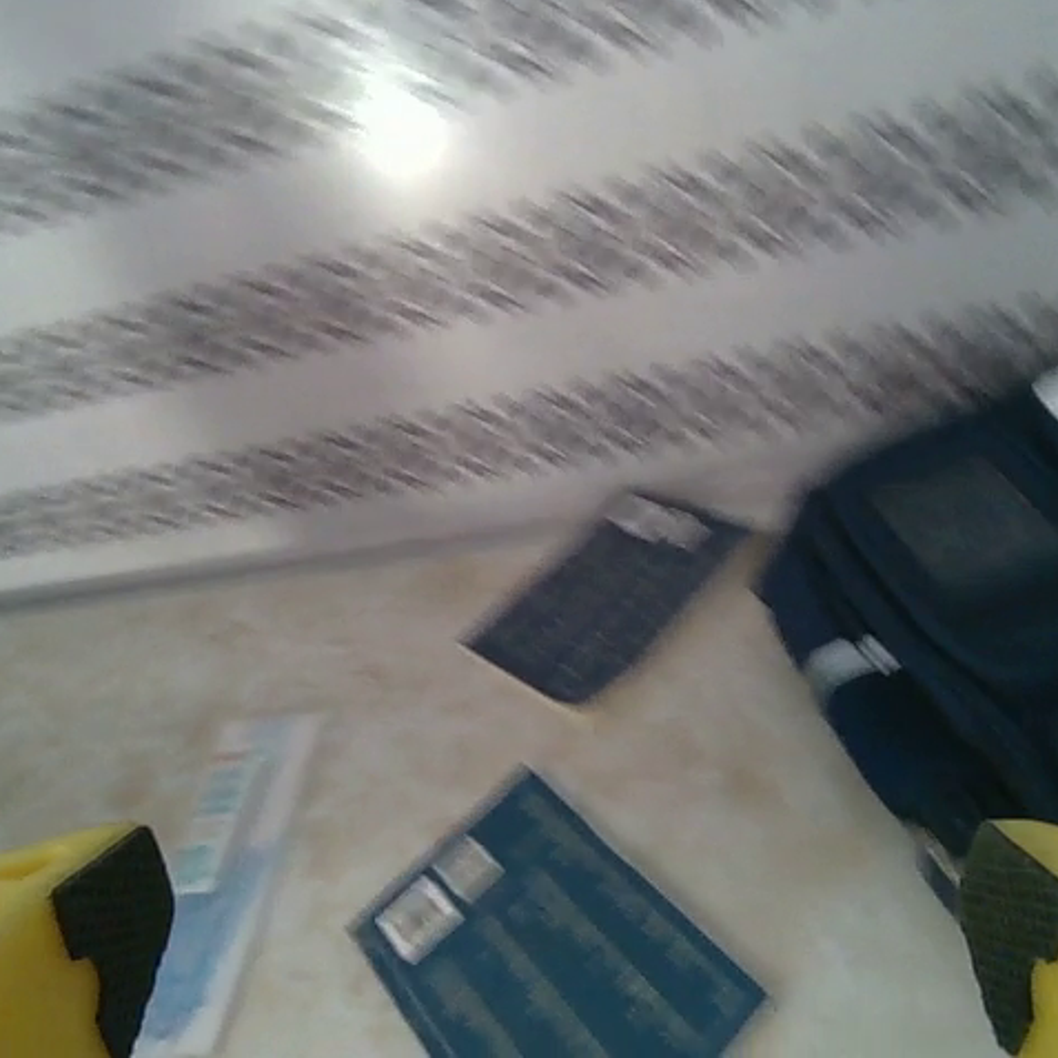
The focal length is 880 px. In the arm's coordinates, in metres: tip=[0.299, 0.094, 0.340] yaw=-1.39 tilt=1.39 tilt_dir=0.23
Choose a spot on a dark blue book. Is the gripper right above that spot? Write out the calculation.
Dark blue book: at (524, 941)
Where the gripper would land: below the image
Gap right in the image ≈ -0.101 m
Gap up in the image ≈ 0.165 m
Image right, in the arm's axes = (cos(yaw), sin(yaw)) = (cos(-1.39), sin(-1.39)) = (0.180, -0.984)
Image up, in the arm's axes = (-sin(yaw), cos(yaw)) = (0.984, 0.180)
Move = gap right · image right + gap up · image up = -0.101 · (0.180, -0.984) + 0.165 · (0.984, 0.180) = (0.144, 0.129) m
Goal = tip + move = (0.299, 0.094) + (0.144, 0.129) = (0.443, 0.223) m
Length of the move = √(0.144² + 0.129²) = 0.193 m
Lined up (within 0.02 m)? 0.193 ≥ 0.02, so no
